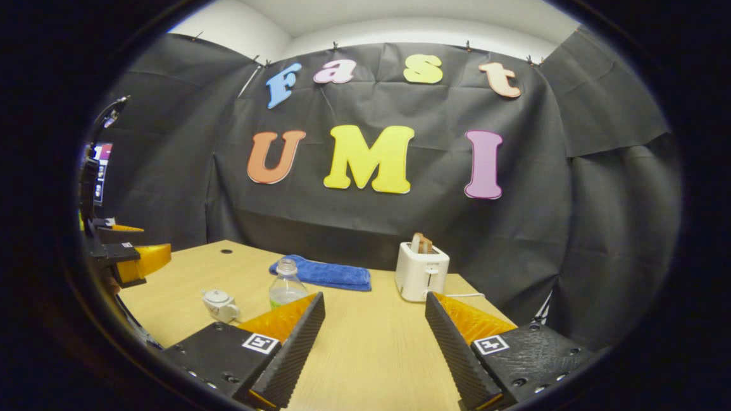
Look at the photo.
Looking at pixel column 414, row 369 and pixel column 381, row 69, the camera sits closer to pixel column 414, row 369.
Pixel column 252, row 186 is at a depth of 986 millimeters.
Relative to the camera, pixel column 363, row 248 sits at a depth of 839 millimeters.
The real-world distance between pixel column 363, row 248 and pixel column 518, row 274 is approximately 705 millimeters.
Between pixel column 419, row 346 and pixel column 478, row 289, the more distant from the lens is pixel column 478, row 289.
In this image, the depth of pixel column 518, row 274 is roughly 682 millimeters.
